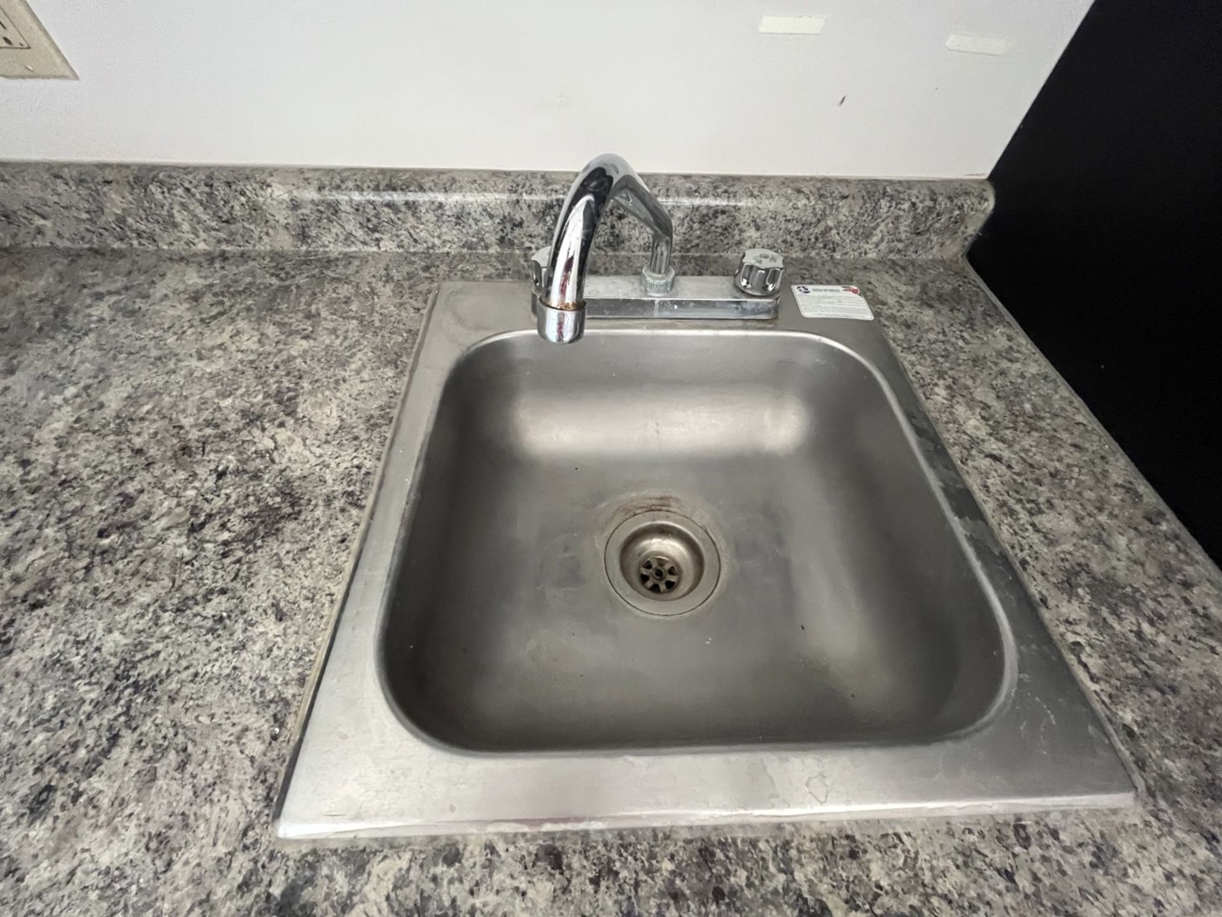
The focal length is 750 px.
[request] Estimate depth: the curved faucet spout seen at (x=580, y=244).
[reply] Maybe 0.449 m.
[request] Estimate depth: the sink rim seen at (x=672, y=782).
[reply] Maybe 0.388 m.
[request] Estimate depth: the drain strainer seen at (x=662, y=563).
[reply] Maybe 0.611 m.
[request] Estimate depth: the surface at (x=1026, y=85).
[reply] Maybe 0.606 m.
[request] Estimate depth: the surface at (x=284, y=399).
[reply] Maybe 0.541 m.
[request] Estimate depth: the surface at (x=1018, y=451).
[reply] Maybe 0.537 m.
